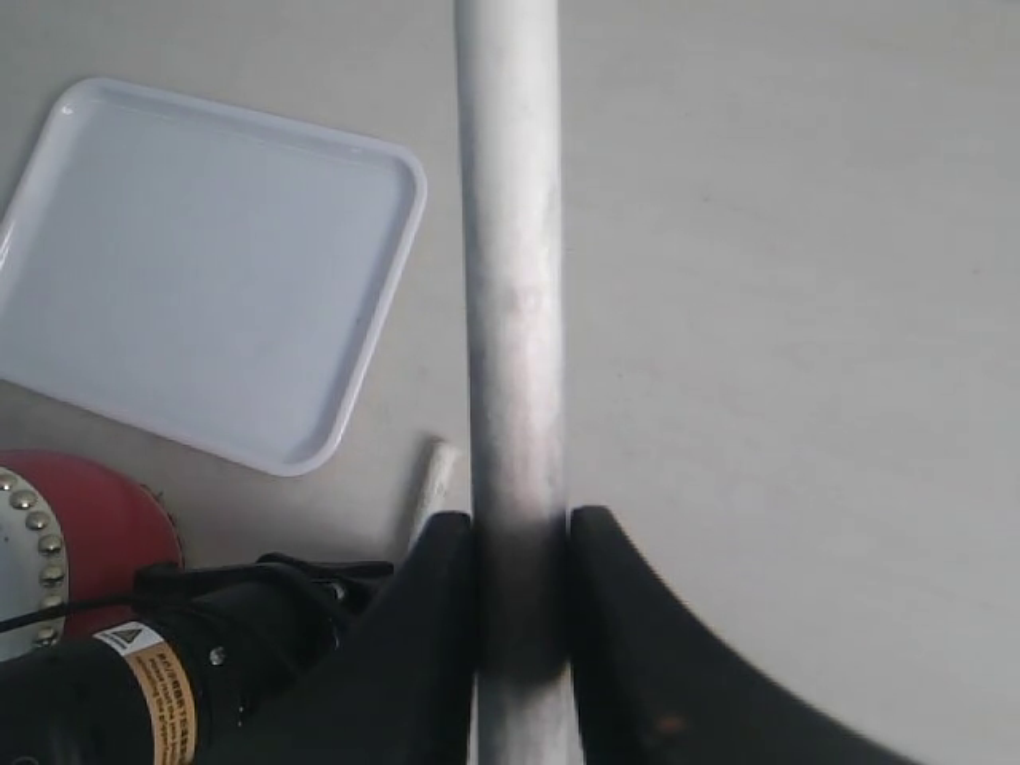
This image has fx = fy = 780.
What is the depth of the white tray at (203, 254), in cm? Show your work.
True size ~ 20.0 cm
Opposite edges: (139, 426), (249, 110)
Size in pixels = sqrt((249 - 139)**2 + (426 - 110)**2) = 335 px
Depth = focal length * true size / size in pixels = 780 * 20.0 / 335 = 46.6 cm
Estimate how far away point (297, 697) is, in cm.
7.2
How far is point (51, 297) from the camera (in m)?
0.49
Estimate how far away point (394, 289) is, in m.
0.44
